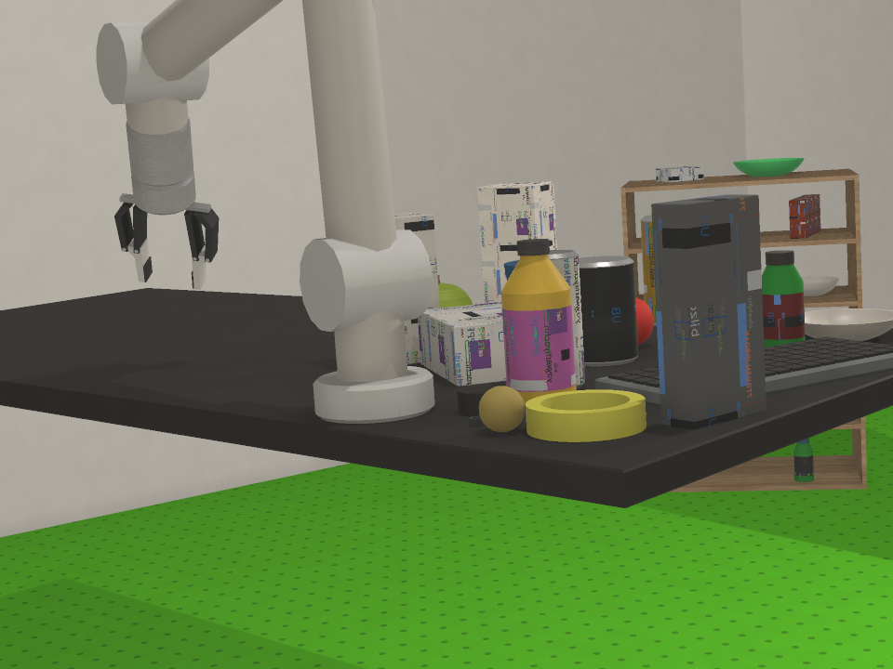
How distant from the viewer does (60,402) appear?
166.5 centimetres

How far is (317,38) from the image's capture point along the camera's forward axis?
1.350 m

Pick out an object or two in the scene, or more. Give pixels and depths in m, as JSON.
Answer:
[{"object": "bottle", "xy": [538, 324], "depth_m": 1.373}]

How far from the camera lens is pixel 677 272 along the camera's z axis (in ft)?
4.060

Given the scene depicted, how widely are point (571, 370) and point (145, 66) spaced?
21.96 inches

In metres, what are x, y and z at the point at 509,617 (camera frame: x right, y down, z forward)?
(0.118, 0.532, 2.816)

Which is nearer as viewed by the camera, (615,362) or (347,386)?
(347,386)

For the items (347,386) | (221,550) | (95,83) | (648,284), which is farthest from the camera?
(95,83)

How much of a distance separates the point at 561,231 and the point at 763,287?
2950mm

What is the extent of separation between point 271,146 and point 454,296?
2280mm

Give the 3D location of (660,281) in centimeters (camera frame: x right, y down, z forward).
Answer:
(17.9, -4.5, 125.4)

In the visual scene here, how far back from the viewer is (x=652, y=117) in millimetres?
4691

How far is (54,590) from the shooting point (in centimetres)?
317.5

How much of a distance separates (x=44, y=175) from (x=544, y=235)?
6.986ft

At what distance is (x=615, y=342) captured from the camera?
157.5 cm

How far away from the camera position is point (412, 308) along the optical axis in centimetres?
139.4

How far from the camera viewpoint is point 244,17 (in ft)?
4.803

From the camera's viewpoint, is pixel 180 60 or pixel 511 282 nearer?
pixel 511 282
